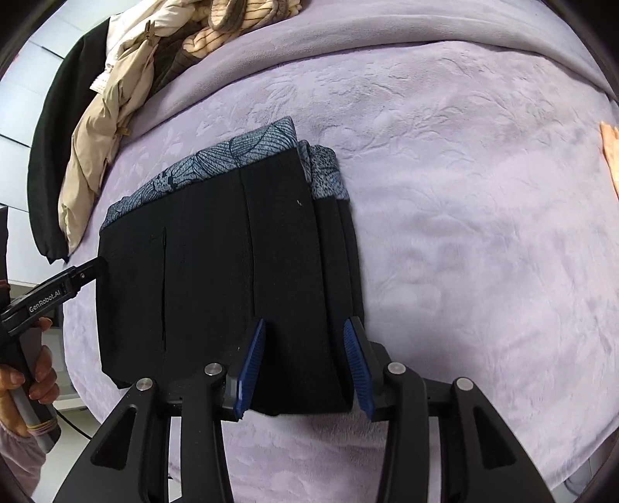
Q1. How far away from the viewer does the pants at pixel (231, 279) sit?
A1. Approx. 14.0 centimeters

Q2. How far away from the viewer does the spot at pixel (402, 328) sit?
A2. Approx. 14.6 centimeters

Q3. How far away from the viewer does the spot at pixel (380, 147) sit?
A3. Approx. 17.6 centimeters

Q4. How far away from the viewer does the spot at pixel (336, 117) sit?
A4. Approx. 18.8 centimeters

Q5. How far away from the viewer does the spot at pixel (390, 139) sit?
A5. Approx. 17.3 centimeters

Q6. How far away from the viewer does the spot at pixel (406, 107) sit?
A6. Approx. 16.8 centimeters

